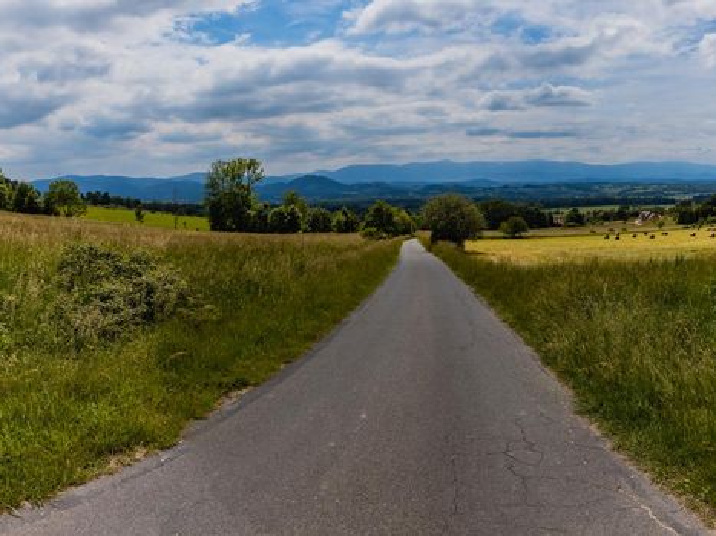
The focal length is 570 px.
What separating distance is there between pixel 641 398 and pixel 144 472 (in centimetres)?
529

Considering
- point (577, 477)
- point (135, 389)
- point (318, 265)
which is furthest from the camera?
point (318, 265)

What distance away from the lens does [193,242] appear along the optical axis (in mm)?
22951

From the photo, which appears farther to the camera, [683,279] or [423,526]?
[683,279]

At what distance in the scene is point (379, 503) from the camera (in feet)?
14.8

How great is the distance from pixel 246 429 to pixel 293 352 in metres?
4.12

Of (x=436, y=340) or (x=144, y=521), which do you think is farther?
(x=436, y=340)

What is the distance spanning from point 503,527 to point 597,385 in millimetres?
4080

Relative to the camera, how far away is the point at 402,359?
1003cm

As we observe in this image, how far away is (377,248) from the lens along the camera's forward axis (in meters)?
51.8

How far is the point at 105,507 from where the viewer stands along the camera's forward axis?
15.0 ft

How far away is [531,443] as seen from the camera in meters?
5.80

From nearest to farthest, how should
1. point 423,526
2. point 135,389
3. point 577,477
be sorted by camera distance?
point 423,526
point 577,477
point 135,389

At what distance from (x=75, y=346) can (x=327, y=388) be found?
3613 mm

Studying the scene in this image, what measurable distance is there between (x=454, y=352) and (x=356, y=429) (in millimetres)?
4643

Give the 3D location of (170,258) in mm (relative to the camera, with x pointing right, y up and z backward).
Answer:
(-5508, 291, -17697)

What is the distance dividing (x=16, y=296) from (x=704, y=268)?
46.8ft

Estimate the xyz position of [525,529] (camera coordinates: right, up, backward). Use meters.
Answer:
(1.20, -1.88, -4.03)

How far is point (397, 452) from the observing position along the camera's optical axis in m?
5.58

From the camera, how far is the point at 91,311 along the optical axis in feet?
31.2

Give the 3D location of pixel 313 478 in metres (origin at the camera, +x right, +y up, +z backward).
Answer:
(-0.37, -1.82, -5.01)

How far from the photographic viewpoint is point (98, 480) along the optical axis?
511 centimetres
